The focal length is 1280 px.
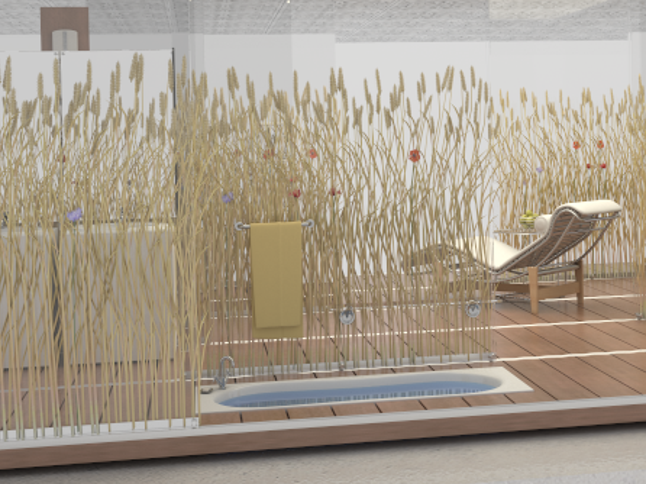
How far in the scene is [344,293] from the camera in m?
7.38

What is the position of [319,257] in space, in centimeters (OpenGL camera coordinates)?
(-2, -8, -735)

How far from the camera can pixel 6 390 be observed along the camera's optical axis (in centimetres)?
601

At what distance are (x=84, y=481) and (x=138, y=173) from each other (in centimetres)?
138

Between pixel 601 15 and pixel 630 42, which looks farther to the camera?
pixel 601 15

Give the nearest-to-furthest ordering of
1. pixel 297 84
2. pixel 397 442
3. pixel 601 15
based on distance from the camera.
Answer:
pixel 397 442
pixel 297 84
pixel 601 15

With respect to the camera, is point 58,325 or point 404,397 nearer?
point 58,325

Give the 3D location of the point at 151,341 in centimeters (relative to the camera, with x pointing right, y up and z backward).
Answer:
(-77, -45, -605)

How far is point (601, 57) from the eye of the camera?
36.9 ft

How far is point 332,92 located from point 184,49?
149 cm

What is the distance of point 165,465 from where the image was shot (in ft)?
20.1

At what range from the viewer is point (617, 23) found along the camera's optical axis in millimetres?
11227

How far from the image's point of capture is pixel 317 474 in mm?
5841

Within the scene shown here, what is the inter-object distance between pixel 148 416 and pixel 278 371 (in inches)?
55.7

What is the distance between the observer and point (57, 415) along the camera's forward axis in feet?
19.8

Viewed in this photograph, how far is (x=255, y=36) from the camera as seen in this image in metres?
7.23

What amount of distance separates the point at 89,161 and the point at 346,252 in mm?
1890

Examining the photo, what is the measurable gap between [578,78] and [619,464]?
610 cm

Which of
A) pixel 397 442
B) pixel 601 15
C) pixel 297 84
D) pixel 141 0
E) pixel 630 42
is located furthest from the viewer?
pixel 601 15

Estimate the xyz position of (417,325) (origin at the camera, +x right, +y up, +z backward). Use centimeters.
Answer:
(55, -48, -744)

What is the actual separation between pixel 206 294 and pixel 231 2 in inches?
64.4

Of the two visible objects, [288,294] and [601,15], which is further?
[601,15]

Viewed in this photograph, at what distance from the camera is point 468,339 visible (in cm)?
747
